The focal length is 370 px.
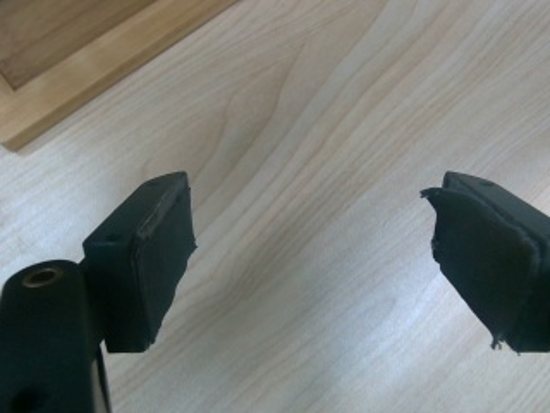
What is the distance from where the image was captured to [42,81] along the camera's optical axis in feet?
0.623

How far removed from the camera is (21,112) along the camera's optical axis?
0.609ft

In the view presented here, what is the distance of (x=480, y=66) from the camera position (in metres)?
0.215

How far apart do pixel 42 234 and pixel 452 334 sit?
20.5 centimetres

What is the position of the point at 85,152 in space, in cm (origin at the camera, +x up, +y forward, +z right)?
(2.8, 19.3, -9.7)

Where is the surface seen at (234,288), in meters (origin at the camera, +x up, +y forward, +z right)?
(-0.039, 0.180, -0.019)

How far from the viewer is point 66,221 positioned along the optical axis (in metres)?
0.185

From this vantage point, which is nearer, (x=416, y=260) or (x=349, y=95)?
(x=416, y=260)

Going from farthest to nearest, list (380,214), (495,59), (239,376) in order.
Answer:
1. (495,59)
2. (380,214)
3. (239,376)

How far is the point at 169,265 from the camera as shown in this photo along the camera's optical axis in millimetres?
89

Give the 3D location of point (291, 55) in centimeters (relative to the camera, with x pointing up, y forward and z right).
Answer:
(8.5, 21.1, 0.9)

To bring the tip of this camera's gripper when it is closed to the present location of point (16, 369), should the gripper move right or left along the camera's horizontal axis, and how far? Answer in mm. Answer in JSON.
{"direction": "left", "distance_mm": 45}

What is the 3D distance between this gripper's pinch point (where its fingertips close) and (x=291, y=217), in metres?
0.082

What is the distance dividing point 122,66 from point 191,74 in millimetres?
35

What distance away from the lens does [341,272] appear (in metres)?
0.183

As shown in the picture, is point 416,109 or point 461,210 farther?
point 416,109

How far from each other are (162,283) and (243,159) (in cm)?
11.9

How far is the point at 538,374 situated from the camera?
17.5 cm

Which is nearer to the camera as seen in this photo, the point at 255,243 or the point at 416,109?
the point at 255,243

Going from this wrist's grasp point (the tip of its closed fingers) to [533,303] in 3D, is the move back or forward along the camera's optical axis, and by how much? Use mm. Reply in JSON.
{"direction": "back", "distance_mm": 35}

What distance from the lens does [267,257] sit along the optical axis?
0.184 meters

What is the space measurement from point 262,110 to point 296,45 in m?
0.046

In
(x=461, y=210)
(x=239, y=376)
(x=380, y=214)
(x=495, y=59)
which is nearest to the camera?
(x=461, y=210)

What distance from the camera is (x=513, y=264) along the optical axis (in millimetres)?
75

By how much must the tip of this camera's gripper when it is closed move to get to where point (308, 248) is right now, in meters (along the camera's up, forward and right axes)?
(-0.026, 0.078, 0.008)

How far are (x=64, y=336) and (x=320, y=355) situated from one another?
0.137m

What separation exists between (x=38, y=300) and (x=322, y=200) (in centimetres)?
14.3
